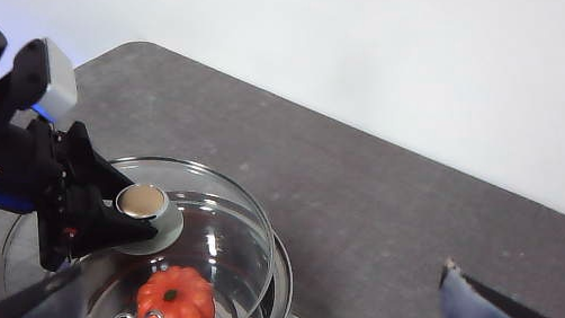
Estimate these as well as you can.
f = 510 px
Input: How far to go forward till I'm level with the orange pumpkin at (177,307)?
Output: 11.7 inches
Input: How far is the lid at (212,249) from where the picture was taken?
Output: 22.1 inches
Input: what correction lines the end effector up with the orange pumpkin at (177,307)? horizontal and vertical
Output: left by 3.3 inches / down by 8.6 inches
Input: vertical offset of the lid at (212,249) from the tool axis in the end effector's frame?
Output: down by 8.0 inches
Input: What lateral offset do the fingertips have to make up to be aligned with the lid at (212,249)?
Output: left by 2.2 inches
